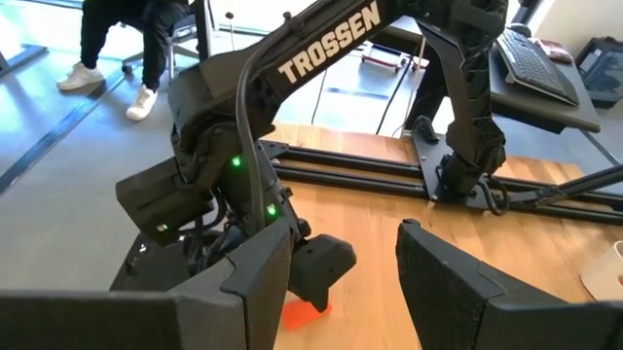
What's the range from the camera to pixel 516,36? Approximately 102.3 cm.
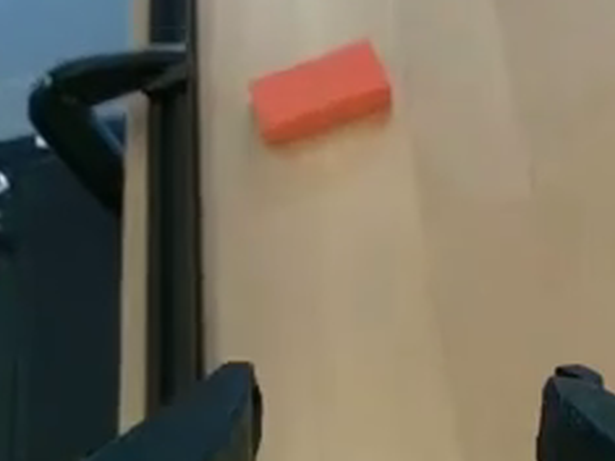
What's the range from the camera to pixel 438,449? Approximately 32.7 cm.
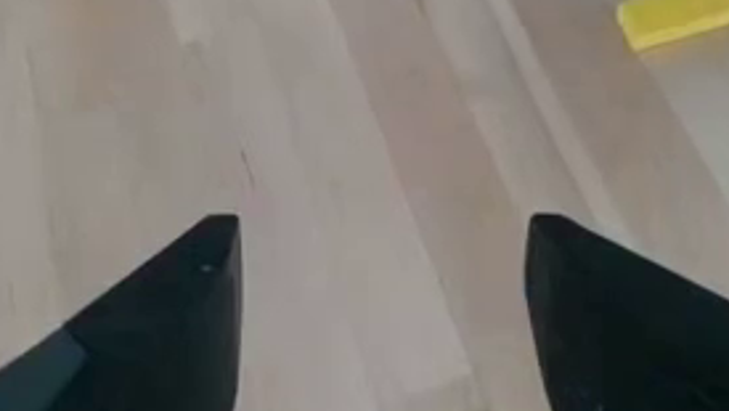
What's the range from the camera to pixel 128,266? Approximately 45.1 cm.
